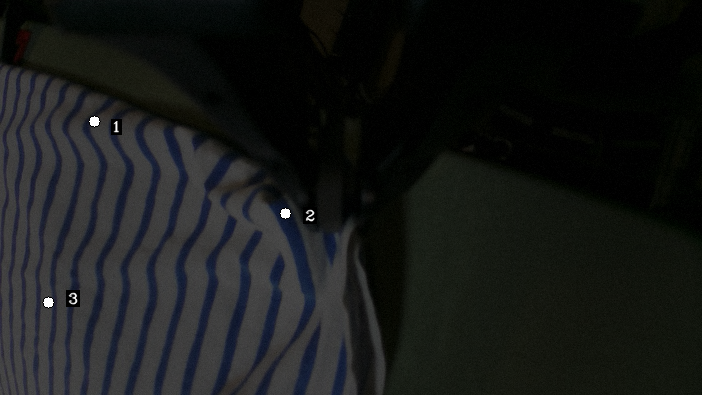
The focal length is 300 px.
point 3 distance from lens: 18.2 cm.
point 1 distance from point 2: 13.8 cm.
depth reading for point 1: 17.1 cm.
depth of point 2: 12.5 cm.
